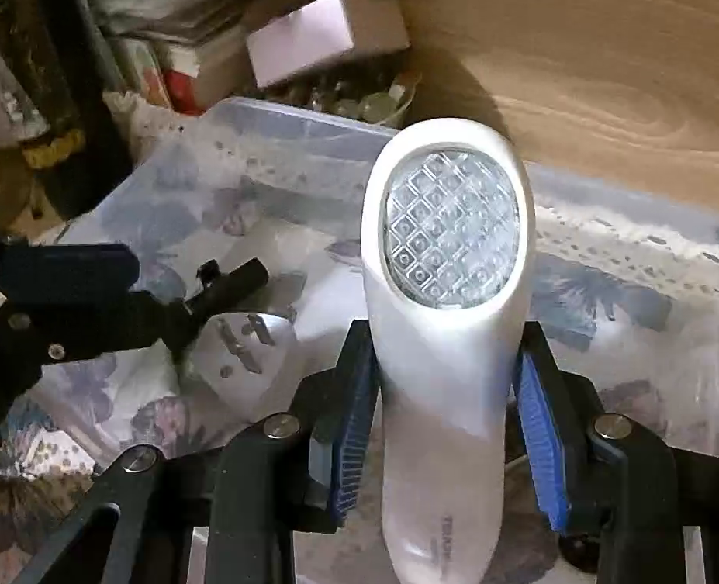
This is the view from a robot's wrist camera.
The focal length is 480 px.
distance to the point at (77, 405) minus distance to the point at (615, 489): 13.4 cm
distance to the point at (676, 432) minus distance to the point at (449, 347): 6.3 cm
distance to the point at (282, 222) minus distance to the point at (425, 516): 15.2 cm
